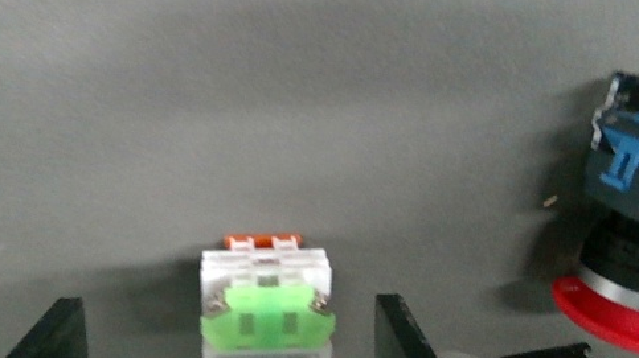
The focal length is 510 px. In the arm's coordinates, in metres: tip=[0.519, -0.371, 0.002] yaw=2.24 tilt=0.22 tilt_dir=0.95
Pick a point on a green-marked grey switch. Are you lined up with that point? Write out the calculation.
Green-marked grey switch: pixel (263, 322)
Spot straight below the gripper: (232, 331)
Error right in the image ≈ 0.009 m
Error up in the image ≈ 0.017 m
Image right, in the arm's axes = (cos(yaw), sin(yaw)) = (cos(2.24), sin(2.24)) = (-0.620, 0.784)
Image up, in the arm's axes = (-sin(yaw), cos(yaw)) = (-0.784, -0.620)
Move = error right × image right + error up × image up = 0.009 × (-0.620, 0.784) + 0.017 × (-0.784, -0.620) = (-0.019, -0.003) m
Target = tip + move = (0.519, -0.371) + (-0.019, -0.003) = (0.500, -0.374) m
Distance to move = √((-0.019)² + (-0.003)²) = 0.019 m
Lined up (within 0.02 m)? 0.019 < 0.02, so yes
